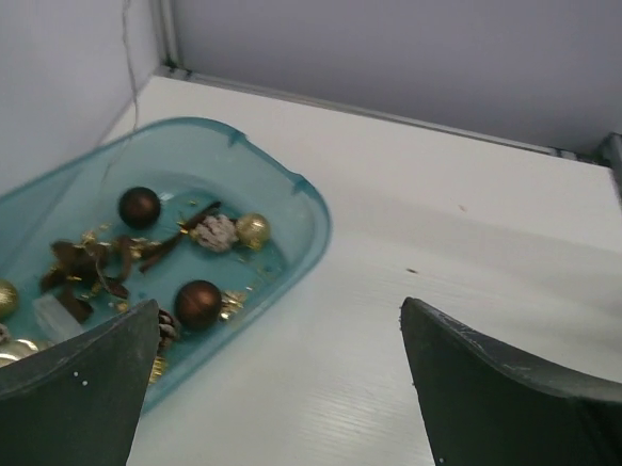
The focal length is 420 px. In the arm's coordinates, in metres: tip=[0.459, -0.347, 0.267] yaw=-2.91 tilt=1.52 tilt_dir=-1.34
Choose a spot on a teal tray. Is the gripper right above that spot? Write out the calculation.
Teal tray: at (196, 160)
Spot straight below the gripper: (267, 458)
Error right in the picture ≈ -0.090 m
Error up in the picture ≈ 0.309 m
Picture right, in the arm's axes = (cos(yaw), sin(yaw)) = (cos(-2.91), sin(-2.91)) = (-0.973, -0.230)
Picture up, in the arm's axes = (-sin(yaw), cos(yaw)) = (0.230, -0.973)
Move = error right · picture right + error up · picture up = -0.090 · (-0.973, -0.230) + 0.309 · (0.230, -0.973) = (0.159, -0.280) m
Goal = tip + move = (0.459, -0.347) + (0.159, -0.280) = (0.618, -0.627) m
Length of the move = √(0.159² + (-0.280)²) = 0.322 m
Lined up (within 0.02 m)? 0.322 ≥ 0.02, so no
